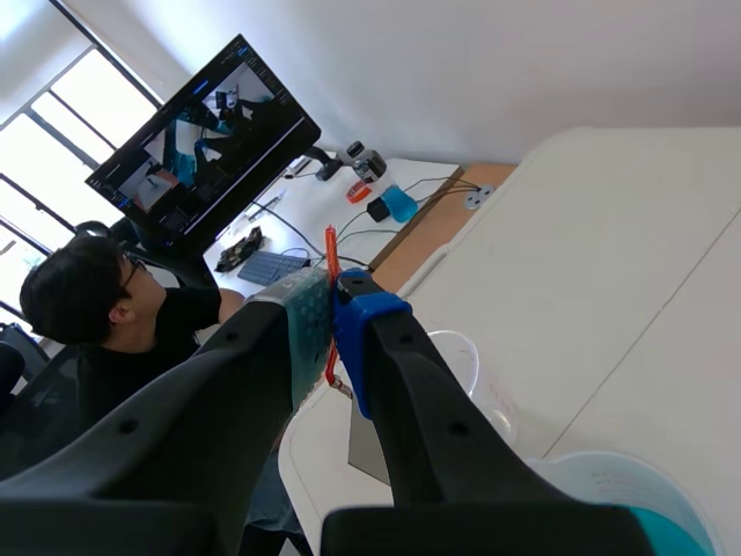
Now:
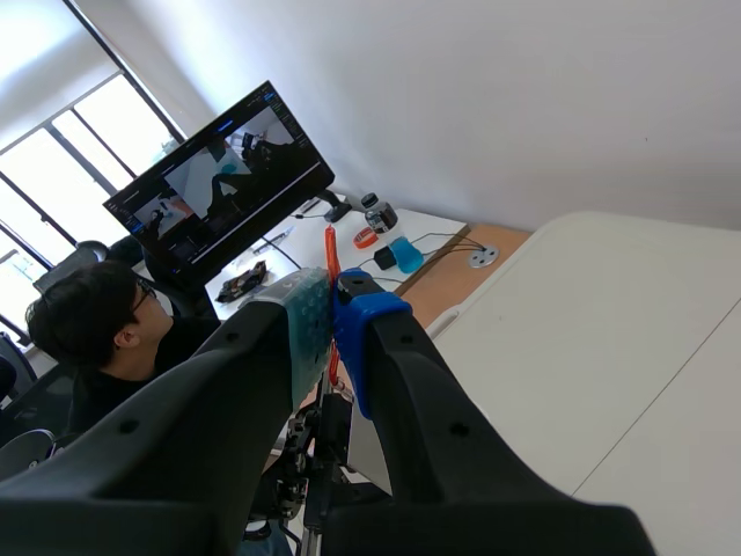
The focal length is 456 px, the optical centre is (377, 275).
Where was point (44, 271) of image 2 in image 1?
[44, 259]
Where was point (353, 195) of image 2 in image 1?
[342, 148]
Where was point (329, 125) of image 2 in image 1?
[310, 77]
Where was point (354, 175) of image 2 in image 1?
[342, 128]
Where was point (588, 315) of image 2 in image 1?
[584, 236]
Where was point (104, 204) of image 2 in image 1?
[87, 181]
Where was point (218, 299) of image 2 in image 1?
[217, 269]
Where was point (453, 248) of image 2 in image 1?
[447, 191]
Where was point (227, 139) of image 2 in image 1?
[204, 101]
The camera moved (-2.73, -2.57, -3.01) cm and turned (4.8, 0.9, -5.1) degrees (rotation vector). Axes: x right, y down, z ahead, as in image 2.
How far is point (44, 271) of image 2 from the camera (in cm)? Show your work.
Match in image 1: (44, 259)
Lens distortion: small
Corrected for the turn = (44, 259) rotated by (-4.8, -0.9, 5.1) degrees = (35, 267)
Shift in x = 35 − 44 = -9 px, too small to triangulate
Estimated depth ≈ 306.9 cm
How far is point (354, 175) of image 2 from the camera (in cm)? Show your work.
Match in image 1: (342, 128)
Lens distortion: small
Corrected for the turn = (342, 128) rotated by (-4.8, -0.9, 5.1) degrees = (347, 166)
Shift in y = 166 − 175 = -9 px, too small to triangulate
Estimated depth ≈ 166.4 cm
